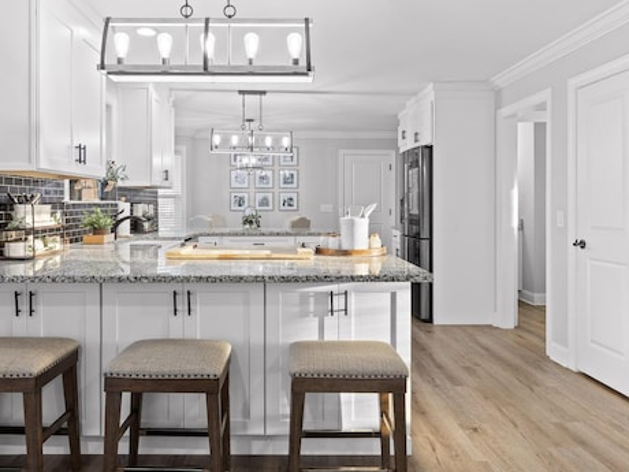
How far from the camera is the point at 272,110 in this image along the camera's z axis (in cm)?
776

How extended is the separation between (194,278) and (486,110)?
182 inches

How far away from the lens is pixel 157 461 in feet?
9.18

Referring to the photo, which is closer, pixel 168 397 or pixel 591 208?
pixel 168 397

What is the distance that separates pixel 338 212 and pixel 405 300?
703 centimetres

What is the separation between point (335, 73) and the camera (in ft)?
18.7

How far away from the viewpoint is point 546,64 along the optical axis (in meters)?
5.17

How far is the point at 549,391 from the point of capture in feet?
13.4

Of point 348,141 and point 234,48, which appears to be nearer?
point 234,48

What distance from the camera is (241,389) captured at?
9.21 ft

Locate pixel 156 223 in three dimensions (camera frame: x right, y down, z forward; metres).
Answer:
(-1.65, -0.13, 6.53)

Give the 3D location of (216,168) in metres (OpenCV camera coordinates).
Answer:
(-1.52, -1.04, 9.73)

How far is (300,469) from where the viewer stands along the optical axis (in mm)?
2320

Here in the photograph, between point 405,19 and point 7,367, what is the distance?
127 inches

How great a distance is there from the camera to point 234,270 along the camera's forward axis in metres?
2.75

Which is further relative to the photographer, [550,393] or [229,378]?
[550,393]

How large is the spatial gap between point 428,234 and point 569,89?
2197 mm

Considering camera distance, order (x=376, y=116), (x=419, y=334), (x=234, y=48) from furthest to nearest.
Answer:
(x=376, y=116) → (x=419, y=334) → (x=234, y=48)

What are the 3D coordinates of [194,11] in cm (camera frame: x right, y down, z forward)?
(-75, -139, 393)

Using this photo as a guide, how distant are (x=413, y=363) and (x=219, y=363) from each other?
282 centimetres

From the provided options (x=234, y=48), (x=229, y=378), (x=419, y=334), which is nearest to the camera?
(x=229, y=378)

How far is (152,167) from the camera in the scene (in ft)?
17.9

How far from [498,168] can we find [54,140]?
4452mm
